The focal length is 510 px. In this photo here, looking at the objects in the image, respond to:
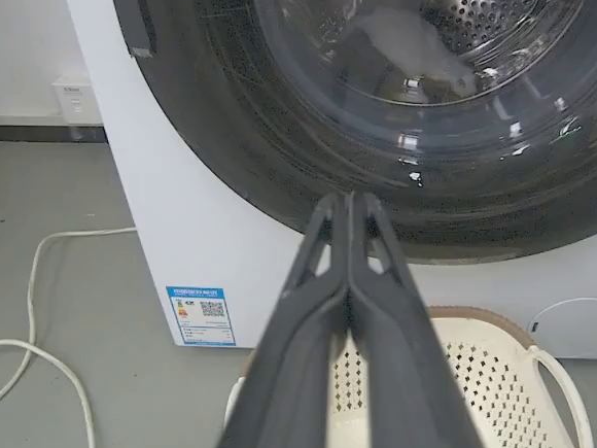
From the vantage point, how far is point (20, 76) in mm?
1104

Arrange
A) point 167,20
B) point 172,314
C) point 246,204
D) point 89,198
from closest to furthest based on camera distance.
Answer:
point 167,20 → point 246,204 → point 172,314 → point 89,198

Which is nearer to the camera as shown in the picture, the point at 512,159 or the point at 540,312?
the point at 512,159

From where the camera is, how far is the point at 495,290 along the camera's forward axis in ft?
1.797

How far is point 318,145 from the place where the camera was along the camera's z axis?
440mm

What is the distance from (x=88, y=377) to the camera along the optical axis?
70.1cm

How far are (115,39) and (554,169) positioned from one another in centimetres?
37.8

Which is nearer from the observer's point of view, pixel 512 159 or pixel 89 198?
pixel 512 159

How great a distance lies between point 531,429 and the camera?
0.495 m

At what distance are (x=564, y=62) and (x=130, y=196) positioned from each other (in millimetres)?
433

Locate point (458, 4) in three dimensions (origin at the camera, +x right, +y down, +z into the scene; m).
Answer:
(0.134, -0.185, 0.399)

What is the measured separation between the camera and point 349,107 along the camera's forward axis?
1.505ft

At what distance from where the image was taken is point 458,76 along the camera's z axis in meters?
0.434

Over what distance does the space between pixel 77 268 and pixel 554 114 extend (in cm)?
75.4

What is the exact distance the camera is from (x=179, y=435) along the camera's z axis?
62.6 cm

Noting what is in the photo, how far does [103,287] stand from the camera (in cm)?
82.5

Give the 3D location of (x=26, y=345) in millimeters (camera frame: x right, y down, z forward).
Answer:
(-372, 166, 745)

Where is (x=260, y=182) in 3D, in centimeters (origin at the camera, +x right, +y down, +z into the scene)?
(-3.3, -3.6, 45.2)

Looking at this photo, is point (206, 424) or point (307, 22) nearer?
point (307, 22)

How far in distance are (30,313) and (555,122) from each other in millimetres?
760

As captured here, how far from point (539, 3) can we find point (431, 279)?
0.298m

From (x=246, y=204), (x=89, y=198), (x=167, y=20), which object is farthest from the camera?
(x=89, y=198)

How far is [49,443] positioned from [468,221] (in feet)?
1.797
